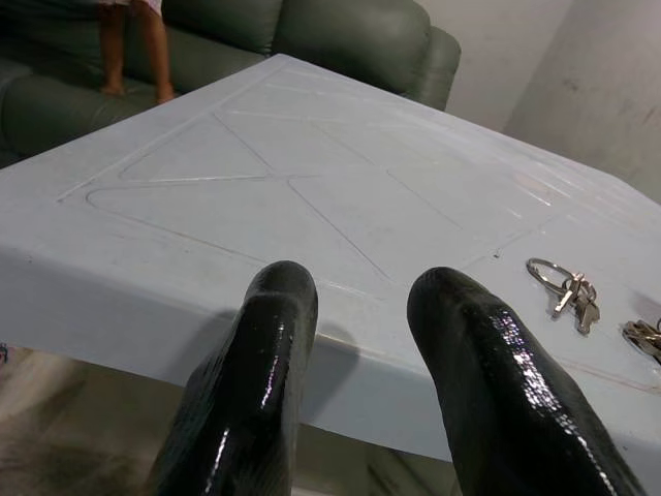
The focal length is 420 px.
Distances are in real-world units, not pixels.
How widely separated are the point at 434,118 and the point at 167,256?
2.057 feet

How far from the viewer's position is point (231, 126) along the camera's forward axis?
30.5 centimetres

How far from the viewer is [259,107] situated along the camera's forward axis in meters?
0.381

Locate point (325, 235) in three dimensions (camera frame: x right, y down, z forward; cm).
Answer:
(-0.5, -0.6, 20.9)

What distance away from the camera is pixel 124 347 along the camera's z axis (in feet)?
0.454

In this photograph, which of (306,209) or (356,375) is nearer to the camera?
(356,375)

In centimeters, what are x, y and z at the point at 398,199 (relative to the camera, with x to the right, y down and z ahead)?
(4.4, -3.3, 29.3)

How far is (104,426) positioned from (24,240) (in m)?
0.901

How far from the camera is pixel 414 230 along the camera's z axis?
0.255m

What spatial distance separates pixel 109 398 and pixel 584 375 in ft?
3.180

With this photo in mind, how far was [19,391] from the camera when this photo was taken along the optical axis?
85.0 cm

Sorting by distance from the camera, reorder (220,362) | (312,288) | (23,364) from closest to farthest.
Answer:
(220,362), (312,288), (23,364)

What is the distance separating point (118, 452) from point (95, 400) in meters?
0.125

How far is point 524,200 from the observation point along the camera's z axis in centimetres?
41.9

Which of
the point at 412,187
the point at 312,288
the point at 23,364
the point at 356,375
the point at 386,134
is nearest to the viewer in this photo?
the point at 312,288

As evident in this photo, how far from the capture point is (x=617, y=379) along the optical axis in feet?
0.624

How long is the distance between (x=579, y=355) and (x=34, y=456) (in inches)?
38.24

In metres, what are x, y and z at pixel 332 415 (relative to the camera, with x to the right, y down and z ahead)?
(-0.001, 0.060, 0.147)

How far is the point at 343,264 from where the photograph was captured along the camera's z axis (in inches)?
7.51

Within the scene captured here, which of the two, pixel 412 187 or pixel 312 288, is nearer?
pixel 312 288

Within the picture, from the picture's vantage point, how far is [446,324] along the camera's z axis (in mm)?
83

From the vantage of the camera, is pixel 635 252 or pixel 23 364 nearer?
pixel 635 252
